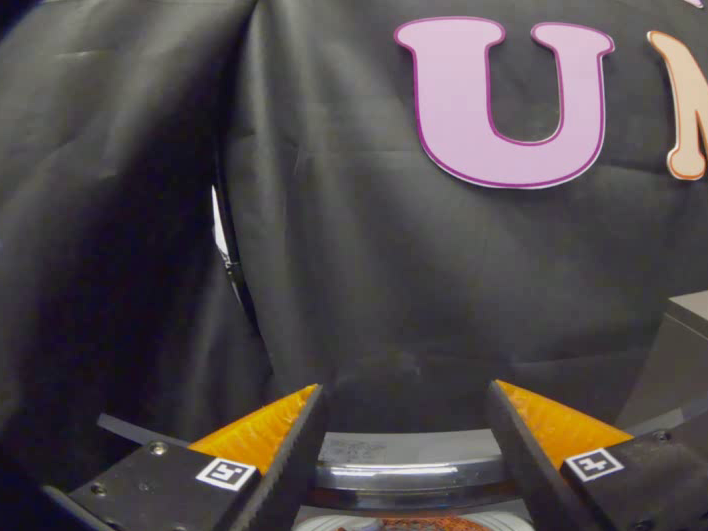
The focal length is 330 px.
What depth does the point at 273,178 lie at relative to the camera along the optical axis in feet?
1.156

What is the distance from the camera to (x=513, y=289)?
1.145ft

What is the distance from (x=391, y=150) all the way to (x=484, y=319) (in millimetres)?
251

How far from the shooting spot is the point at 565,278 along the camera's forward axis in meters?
0.329

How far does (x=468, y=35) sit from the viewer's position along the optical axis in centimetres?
26.1

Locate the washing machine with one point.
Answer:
(413, 477)

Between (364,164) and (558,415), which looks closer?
(558,415)

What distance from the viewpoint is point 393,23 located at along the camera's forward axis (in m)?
0.281

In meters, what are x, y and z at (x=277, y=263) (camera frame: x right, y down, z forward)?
(-0.090, -0.002, 0.376)

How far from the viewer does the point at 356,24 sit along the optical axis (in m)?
0.291

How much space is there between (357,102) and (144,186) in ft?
0.820

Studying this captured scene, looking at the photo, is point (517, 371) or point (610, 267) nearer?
point (610, 267)

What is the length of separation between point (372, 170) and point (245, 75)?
21.2cm

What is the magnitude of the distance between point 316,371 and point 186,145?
0.354m

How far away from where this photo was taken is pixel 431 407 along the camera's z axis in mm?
407

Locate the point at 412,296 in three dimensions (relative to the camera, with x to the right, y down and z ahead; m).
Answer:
(0.068, 0.042, 0.377)

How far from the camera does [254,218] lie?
0.368 m

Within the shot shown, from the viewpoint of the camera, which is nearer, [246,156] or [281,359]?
[246,156]
